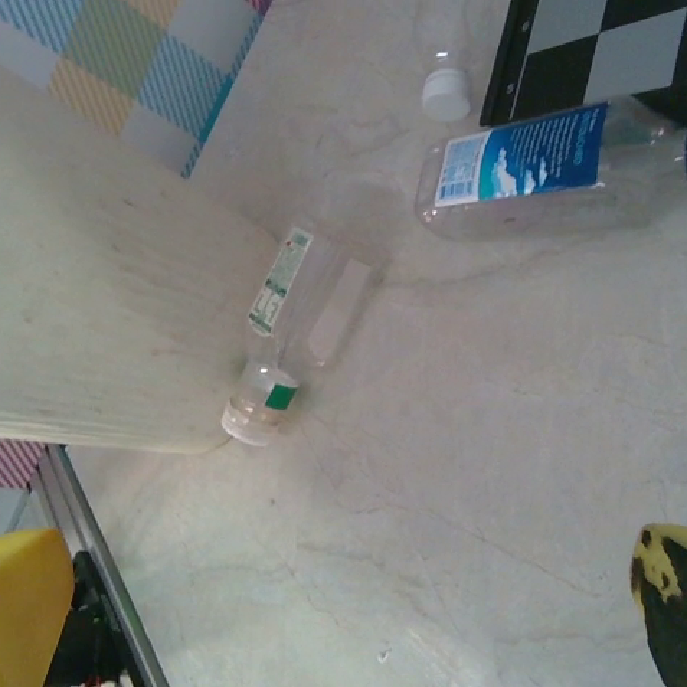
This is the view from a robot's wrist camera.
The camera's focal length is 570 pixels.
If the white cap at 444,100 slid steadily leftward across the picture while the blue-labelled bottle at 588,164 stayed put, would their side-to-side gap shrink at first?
no
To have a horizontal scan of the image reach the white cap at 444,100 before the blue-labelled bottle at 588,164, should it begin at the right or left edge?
left
